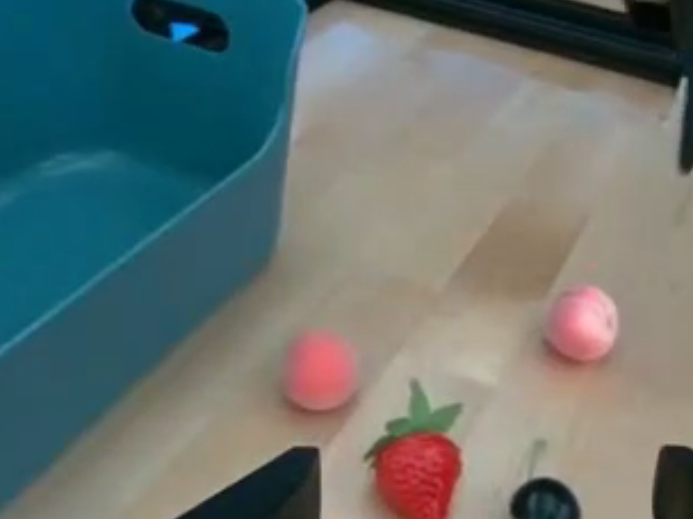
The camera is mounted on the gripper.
Would the pink ball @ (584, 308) survive a crop that discards the right half of the image?
=> no
If someone viewed this photo upside down, would the pink ball look lower than the dark berry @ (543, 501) to them?
=> yes
